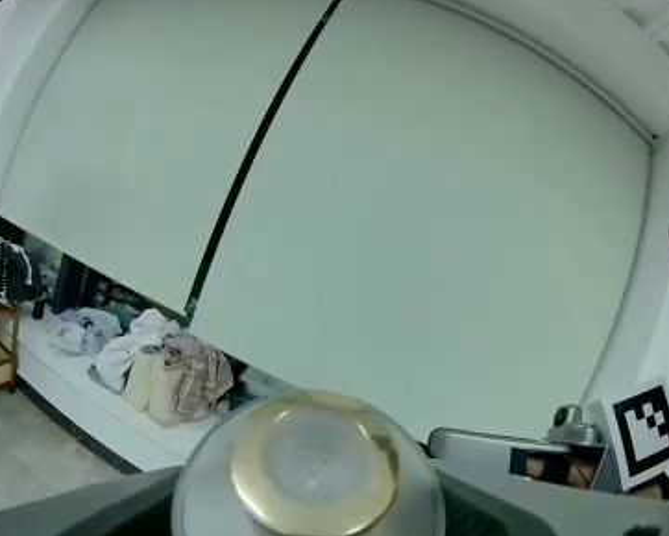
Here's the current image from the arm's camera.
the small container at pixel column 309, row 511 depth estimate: 2.3 inches.
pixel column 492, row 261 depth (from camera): 40.7 inches.
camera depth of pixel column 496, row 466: 5.7 inches.
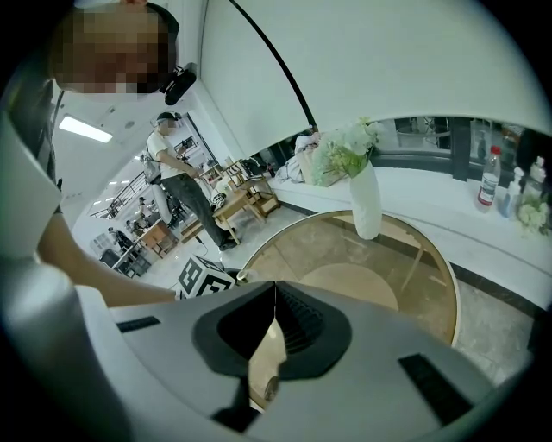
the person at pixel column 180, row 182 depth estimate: 43.6 inches.
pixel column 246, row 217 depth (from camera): 81.7 inches.
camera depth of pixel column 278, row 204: 70.7 inches.
